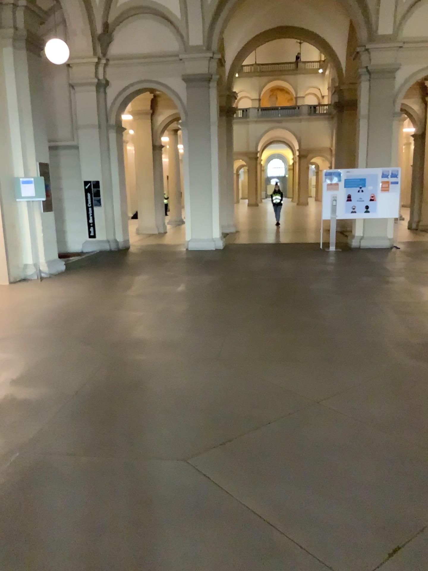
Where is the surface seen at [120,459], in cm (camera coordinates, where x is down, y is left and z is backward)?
(103, 53, -274)

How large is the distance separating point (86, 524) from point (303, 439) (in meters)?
1.35

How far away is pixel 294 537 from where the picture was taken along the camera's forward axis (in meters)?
2.11

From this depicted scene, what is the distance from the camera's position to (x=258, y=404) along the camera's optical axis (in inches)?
135

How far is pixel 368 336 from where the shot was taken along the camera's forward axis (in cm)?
484

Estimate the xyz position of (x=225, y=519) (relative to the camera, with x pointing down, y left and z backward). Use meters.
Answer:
(1.12, -0.06, -2.23)

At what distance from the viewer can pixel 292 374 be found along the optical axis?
3.94 meters

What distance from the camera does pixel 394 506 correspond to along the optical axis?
7.57 ft

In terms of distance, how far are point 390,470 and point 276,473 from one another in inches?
24.5

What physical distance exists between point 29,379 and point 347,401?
8.33ft

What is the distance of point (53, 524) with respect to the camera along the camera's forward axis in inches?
87.5

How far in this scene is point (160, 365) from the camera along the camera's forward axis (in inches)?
165

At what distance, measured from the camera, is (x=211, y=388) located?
146 inches

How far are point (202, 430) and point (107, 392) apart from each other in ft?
3.15

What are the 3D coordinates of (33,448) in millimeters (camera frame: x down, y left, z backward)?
(1019, 1084, -2875)

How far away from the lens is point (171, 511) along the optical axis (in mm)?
2297
